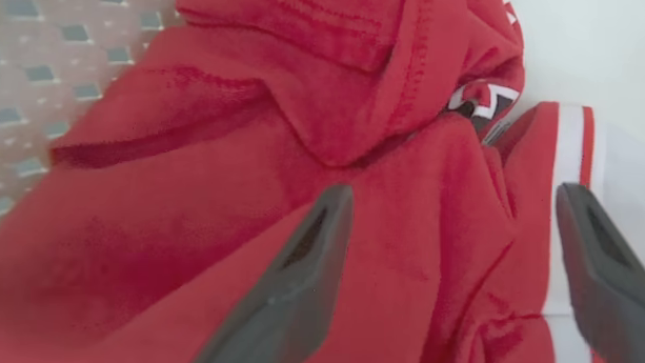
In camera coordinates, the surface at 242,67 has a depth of 161 millimeters.
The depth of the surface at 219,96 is 164 millimeters.
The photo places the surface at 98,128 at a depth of 166 millimeters.
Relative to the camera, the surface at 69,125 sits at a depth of 174 millimeters.
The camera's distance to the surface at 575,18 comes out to 179 millimeters.
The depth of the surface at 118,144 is 166 millimeters.
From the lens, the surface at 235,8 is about 159 millimeters away.
